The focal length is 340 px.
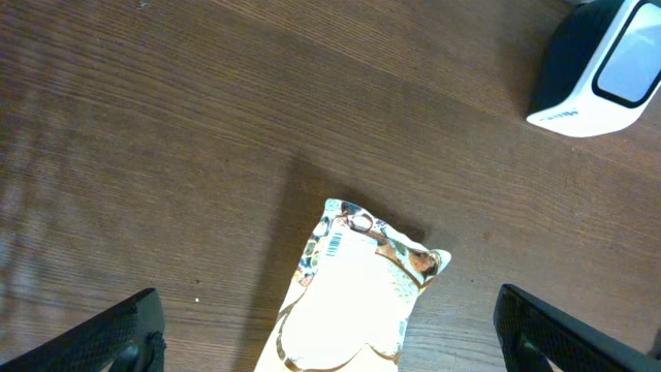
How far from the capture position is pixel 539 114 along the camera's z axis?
35.0 centimetres

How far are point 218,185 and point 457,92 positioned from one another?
25.0cm

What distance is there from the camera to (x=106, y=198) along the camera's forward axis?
26.3 cm

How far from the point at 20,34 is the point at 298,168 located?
22.4cm

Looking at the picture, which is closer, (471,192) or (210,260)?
(210,260)

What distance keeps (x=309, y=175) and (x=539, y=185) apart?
0.271 metres

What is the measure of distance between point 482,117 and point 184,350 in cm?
36.6

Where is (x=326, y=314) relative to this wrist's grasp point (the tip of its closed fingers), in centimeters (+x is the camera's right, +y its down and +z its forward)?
(-0.3, 8.1, 20.6)

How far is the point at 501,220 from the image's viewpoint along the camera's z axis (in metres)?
0.372

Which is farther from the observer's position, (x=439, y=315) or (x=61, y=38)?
(x=439, y=315)

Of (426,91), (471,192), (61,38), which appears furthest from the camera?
(471,192)

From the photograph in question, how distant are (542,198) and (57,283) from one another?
48.0 cm

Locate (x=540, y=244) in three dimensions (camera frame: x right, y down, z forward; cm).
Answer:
(24.6, 6.8, 39.2)

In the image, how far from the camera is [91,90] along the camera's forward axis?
0.830 feet

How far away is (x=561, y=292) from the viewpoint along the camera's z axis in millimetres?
408

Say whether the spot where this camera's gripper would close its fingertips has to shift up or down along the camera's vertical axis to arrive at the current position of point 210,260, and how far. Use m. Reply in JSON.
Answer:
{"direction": "down", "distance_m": 0.031}

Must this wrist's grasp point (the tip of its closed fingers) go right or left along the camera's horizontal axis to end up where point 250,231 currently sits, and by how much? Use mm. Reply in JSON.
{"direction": "left", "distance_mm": 71}

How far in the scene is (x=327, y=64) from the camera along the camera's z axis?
0.302 meters

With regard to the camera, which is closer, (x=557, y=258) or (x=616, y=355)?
(x=616, y=355)

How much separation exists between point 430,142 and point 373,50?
0.105m

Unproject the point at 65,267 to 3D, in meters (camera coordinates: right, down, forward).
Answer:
(-0.208, 0.063, 0.260)

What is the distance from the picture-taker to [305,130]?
11.87 inches

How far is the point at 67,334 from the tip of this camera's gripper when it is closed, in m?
0.060

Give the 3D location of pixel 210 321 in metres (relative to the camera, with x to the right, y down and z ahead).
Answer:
(-0.107, 0.119, 0.294)

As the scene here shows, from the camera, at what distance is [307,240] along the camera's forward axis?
1.028ft

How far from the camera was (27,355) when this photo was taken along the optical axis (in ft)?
0.197

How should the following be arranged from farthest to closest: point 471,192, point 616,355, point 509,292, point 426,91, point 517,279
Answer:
1. point 517,279
2. point 471,192
3. point 426,91
4. point 509,292
5. point 616,355
